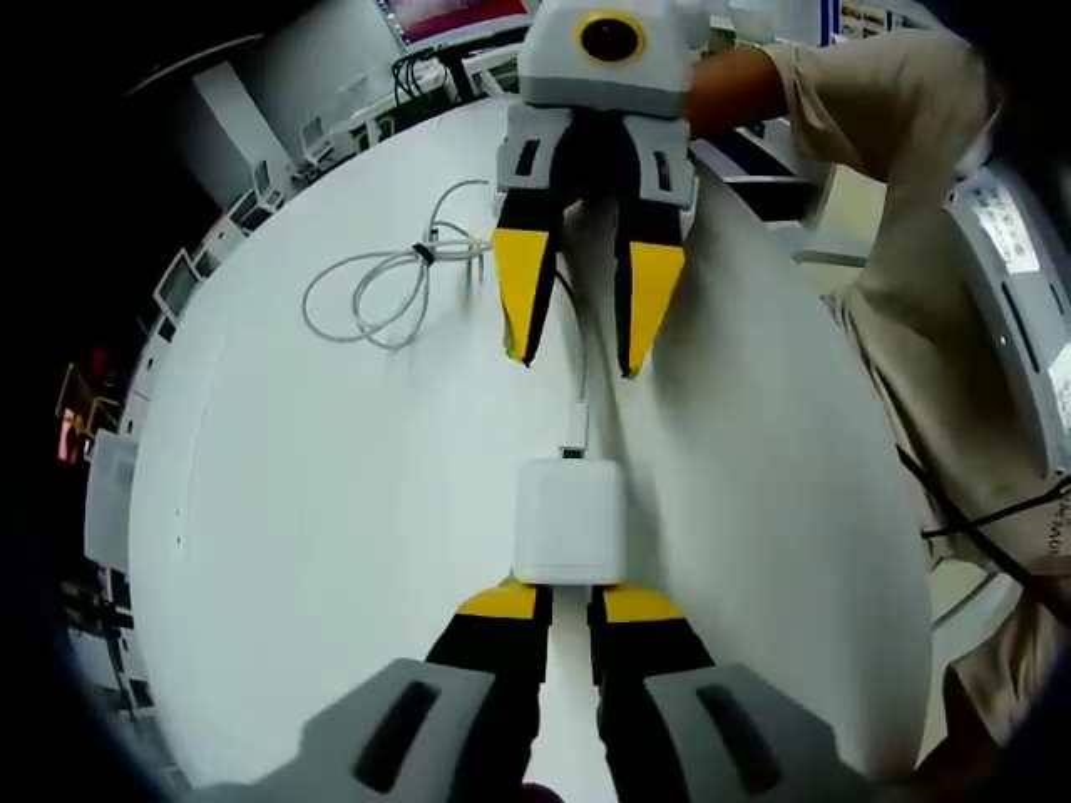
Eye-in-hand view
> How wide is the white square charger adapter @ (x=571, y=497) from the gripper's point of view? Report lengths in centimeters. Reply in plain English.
Roughly 3.1 cm.
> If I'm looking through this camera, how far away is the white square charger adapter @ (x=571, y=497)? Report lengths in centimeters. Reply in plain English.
It's about 10.1 cm away.
